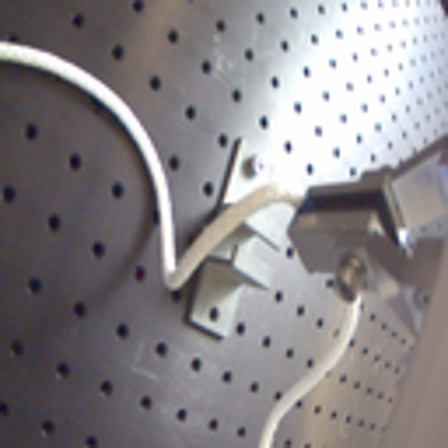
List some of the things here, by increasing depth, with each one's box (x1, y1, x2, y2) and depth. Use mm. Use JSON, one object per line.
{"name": "white cable", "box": [0, 42, 301, 290], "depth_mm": 153}
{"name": "gray metal bracket", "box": [189, 140, 287, 336], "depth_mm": 216}

